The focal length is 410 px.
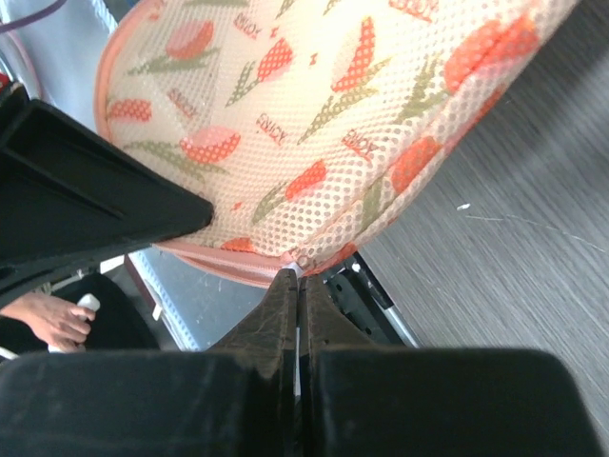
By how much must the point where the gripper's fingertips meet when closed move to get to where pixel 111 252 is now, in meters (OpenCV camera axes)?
(-0.077, -0.010, 0.020)

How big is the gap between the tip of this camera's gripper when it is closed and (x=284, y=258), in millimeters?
12

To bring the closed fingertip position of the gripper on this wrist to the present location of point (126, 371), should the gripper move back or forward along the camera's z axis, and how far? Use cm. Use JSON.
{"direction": "back", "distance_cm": 11.5}

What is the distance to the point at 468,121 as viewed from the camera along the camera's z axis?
0.135 meters

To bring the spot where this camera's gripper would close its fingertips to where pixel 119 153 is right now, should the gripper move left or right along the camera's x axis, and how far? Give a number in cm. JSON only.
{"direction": "left", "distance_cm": 7.5}

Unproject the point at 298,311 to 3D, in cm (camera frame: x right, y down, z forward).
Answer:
(-0.2, 2.3, 11.2)

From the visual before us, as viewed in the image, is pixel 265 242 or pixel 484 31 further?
pixel 265 242

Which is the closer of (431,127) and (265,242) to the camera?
(431,127)

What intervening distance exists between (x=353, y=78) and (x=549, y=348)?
0.178m

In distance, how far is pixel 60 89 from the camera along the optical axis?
72.1cm

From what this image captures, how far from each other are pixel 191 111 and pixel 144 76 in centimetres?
3.7

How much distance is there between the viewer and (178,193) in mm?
180

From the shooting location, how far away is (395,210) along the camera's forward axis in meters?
0.144

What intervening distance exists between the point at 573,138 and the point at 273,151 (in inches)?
5.09

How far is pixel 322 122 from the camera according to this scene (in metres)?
0.165

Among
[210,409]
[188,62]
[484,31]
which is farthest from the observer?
[188,62]

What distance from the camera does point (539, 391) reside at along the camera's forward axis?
33 mm

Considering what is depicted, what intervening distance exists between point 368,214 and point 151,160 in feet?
0.378

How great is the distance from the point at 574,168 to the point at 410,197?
9.1 centimetres

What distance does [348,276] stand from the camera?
1.031ft

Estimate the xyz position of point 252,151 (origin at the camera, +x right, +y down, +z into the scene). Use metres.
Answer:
(-0.023, -0.034, 0.182)

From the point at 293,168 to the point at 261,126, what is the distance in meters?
0.032

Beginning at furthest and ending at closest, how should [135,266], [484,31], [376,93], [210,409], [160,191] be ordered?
[135,266]
[160,191]
[376,93]
[484,31]
[210,409]

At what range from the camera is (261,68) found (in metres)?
0.194

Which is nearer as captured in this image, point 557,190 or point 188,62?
point 557,190

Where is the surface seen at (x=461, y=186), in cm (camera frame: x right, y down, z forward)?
(8.6, -2.3, 22.3)

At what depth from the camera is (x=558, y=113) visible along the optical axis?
0.176m
